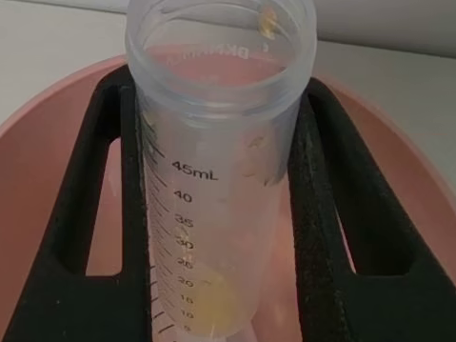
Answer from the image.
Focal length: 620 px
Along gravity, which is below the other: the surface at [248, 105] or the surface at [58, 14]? surface at [58, 14]
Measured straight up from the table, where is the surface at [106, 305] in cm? 15.5
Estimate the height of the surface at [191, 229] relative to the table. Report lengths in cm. 10.6
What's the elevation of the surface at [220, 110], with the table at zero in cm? 14.1
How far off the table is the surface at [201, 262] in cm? 9.5
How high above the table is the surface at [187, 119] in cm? 13.7
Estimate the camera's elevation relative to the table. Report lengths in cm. 23.4
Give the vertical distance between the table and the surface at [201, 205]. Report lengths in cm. 11.5
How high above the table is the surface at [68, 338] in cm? 15.8
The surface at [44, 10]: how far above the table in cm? 0.0
